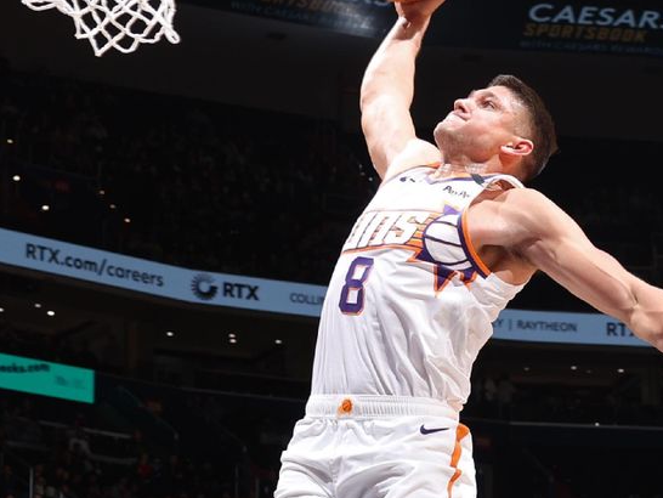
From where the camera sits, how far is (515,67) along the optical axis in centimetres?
2551

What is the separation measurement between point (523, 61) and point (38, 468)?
11.4 m

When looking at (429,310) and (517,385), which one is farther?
(517,385)

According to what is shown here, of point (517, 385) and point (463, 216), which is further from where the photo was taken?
point (517, 385)

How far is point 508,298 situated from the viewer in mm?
4363

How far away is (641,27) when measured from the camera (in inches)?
918

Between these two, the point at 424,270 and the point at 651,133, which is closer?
the point at 424,270

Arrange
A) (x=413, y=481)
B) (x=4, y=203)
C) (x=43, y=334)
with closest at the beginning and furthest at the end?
(x=413, y=481) → (x=4, y=203) → (x=43, y=334)

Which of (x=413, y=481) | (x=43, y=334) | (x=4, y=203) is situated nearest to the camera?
(x=413, y=481)

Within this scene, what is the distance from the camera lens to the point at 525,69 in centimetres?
2561

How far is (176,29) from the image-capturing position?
2366 centimetres

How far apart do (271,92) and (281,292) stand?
531 centimetres

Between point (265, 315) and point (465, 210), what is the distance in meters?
17.0

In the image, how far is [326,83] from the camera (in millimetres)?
25639

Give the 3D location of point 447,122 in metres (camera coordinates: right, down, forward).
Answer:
(0.33, -0.36, 4.55)

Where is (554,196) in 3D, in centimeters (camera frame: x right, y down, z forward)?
(362, -86, 2593)

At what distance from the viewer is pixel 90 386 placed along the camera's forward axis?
19.5m

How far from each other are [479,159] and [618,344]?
1774 cm

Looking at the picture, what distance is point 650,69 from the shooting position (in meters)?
25.6

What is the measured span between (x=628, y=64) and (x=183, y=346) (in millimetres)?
8339

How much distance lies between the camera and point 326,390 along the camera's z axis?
431 cm

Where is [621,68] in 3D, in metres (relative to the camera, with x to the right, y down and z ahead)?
(4.65, -2.90, 25.61)

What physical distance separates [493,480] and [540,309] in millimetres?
2575
